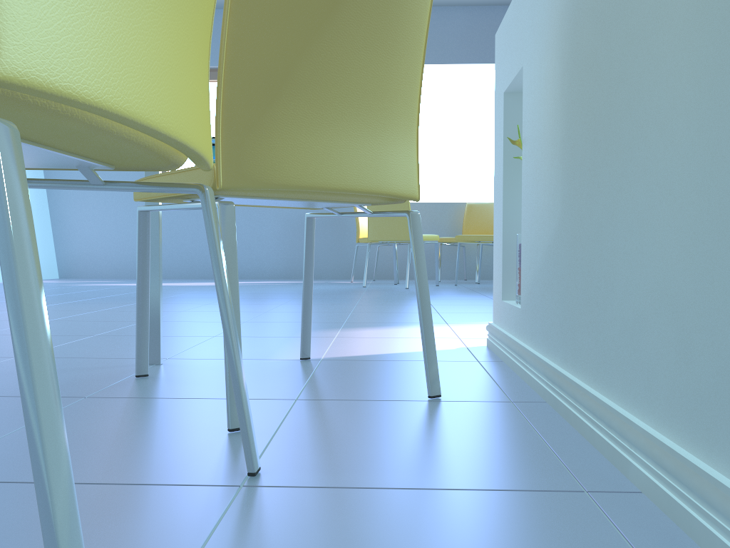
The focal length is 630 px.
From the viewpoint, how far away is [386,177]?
3.35 feet

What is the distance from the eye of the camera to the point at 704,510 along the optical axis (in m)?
0.52

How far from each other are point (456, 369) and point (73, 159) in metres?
0.92

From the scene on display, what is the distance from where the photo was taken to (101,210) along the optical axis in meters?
5.96

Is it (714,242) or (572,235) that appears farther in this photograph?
(572,235)

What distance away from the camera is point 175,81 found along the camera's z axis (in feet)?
1.73

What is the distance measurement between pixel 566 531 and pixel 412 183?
65 cm

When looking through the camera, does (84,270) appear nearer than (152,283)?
No

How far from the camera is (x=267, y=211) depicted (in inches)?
232

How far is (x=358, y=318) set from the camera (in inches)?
92.4

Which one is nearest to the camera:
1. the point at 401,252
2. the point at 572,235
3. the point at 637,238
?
the point at 637,238

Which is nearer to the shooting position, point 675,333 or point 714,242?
point 714,242

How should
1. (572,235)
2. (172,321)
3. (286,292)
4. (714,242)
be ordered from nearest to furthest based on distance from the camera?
(714,242) < (572,235) < (172,321) < (286,292)

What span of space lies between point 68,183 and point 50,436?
0.42 metres

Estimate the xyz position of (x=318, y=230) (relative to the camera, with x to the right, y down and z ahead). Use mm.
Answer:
(-435, -408, 5888)

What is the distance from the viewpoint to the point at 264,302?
3083 millimetres

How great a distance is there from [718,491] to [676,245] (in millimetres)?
220

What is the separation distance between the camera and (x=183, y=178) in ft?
3.24

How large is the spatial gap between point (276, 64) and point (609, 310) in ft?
1.84

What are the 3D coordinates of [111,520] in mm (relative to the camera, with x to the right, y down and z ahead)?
(-228, 222, 569)

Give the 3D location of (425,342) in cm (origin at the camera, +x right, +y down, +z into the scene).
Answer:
(10, 11, 105)

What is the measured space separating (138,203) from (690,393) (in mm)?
5947

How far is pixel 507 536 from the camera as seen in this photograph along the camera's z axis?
0.54 meters
